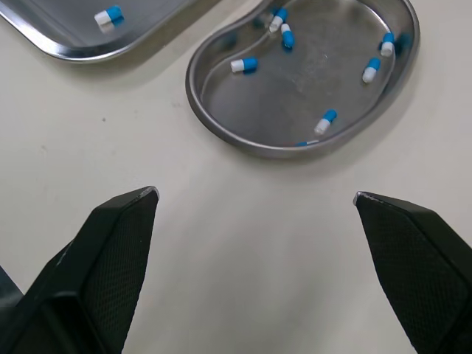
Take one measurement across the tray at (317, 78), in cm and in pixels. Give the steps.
Actual size ~ 13.7 cm
Edge pixels: (186, 78), (406, 78)
Size in pixels = 406 - 186 = 220 px
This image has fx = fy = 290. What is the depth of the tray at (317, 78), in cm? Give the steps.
Depth = focal length * actual size / size in pixels = 290 * 13.7 / 220 = 18.1 cm
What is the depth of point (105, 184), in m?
0.180
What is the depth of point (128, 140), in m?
0.190
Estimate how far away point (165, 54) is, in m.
0.215
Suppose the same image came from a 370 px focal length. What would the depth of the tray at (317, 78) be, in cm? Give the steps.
Depth = focal length * actual size / size in pixels = 370 * 13.7 / 220 = 23.0 cm
